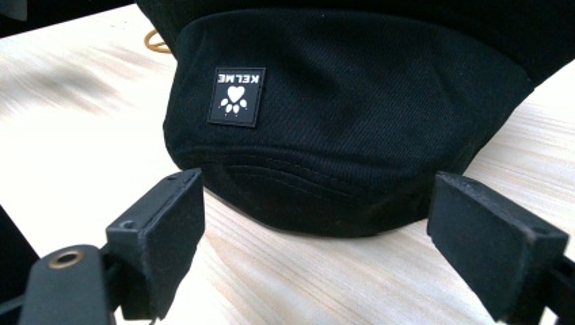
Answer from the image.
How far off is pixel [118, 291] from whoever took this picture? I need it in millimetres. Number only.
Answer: 64
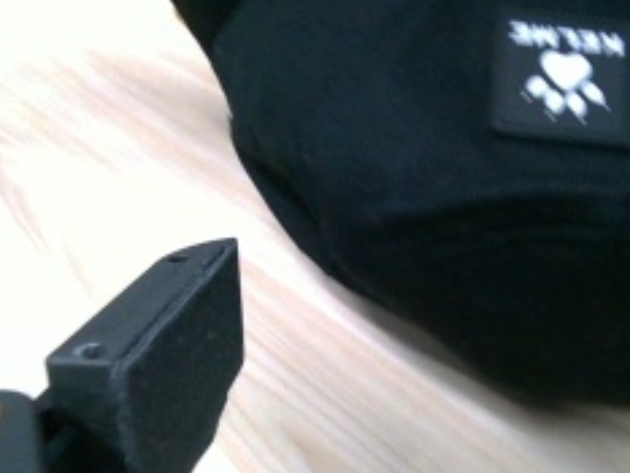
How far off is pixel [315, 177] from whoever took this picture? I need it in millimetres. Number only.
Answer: 163
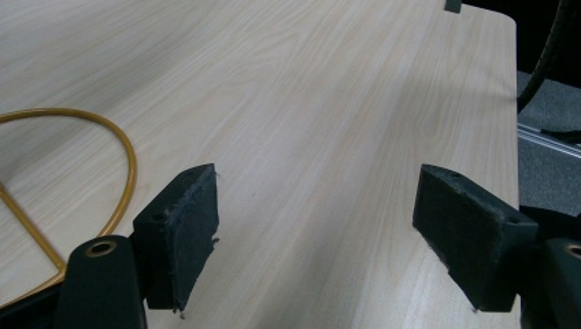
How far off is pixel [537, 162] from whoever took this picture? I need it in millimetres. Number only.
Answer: 1199
